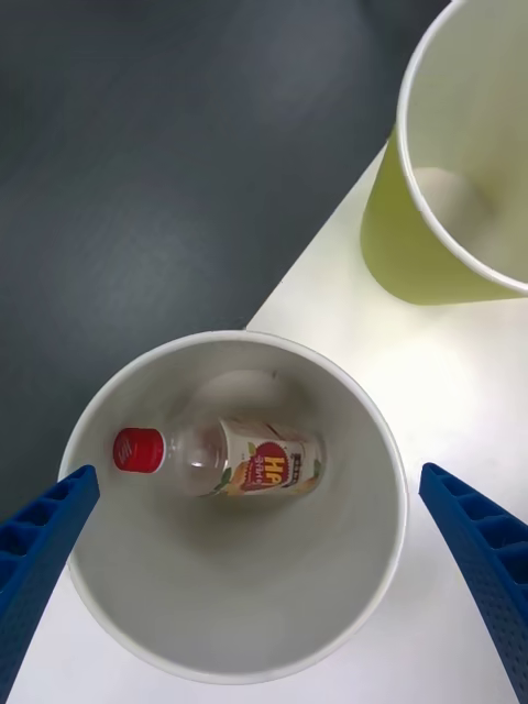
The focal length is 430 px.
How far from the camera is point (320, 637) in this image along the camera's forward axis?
10.38 inches

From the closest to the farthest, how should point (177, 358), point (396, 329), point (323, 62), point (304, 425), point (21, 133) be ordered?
point (177, 358)
point (304, 425)
point (396, 329)
point (323, 62)
point (21, 133)

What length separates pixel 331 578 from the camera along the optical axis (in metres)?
0.306

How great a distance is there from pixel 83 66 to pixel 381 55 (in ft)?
2.963

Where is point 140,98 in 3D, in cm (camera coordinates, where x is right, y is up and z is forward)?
(-37.3, 78.1, 130.9)

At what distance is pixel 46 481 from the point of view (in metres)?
1.330

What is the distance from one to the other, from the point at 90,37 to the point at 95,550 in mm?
1570

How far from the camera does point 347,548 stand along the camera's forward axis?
31.8 centimetres

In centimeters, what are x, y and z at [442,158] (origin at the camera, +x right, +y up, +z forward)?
(19.7, 21.3, 46.9)

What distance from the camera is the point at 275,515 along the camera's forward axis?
44.1cm

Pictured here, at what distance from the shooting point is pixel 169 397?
13.90 inches

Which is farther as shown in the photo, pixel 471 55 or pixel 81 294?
pixel 81 294

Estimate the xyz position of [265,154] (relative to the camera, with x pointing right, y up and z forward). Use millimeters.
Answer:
(9, 585, 1262)

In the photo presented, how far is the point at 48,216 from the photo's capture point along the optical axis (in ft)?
4.404

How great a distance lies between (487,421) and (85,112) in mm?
1431

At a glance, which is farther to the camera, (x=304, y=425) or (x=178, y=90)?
(x=178, y=90)

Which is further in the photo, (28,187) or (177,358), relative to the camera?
(28,187)

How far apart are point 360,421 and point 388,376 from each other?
0.213 metres

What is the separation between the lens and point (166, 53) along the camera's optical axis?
1.298 m

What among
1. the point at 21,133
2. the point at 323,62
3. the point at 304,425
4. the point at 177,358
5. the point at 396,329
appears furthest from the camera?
the point at 21,133

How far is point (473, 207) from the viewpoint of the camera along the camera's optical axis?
0.497 metres

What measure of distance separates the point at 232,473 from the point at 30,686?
407 millimetres

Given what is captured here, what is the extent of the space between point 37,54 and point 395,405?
1574 mm
